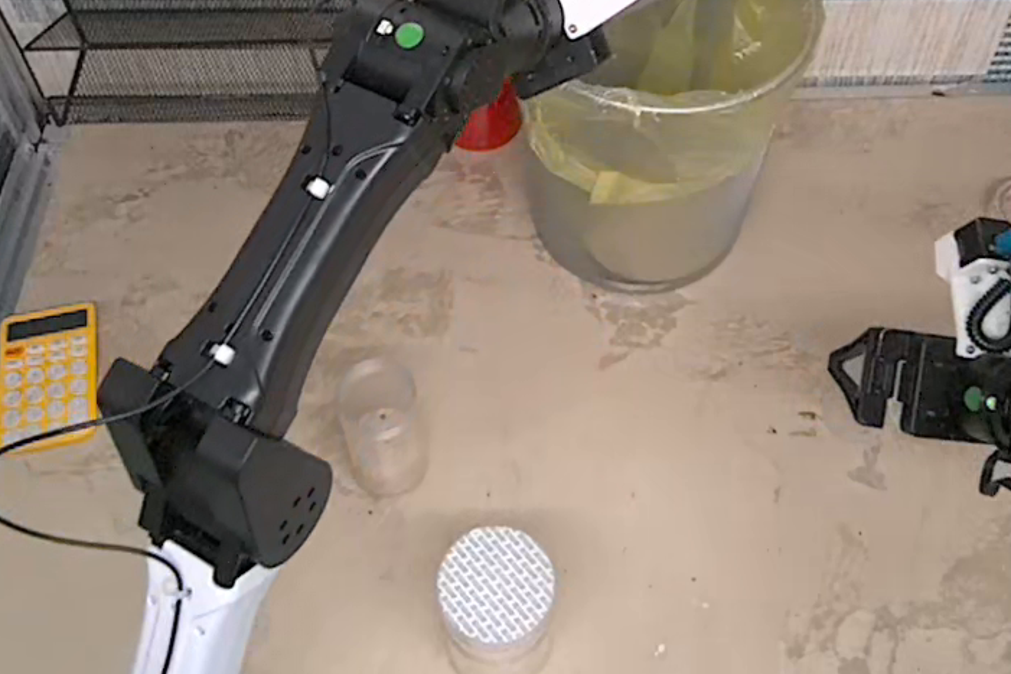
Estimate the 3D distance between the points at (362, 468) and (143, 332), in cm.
27.5
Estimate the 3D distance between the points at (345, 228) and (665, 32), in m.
0.589
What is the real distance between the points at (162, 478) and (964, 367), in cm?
49.6
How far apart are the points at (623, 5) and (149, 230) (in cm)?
63.5
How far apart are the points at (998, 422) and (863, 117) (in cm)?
60.3
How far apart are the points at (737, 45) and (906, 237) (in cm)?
28.2
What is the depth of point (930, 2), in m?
1.195
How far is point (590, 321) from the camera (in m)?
1.051
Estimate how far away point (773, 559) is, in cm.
90.6
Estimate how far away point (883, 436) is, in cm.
97.1
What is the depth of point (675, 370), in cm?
101.8
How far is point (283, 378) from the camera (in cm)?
54.5
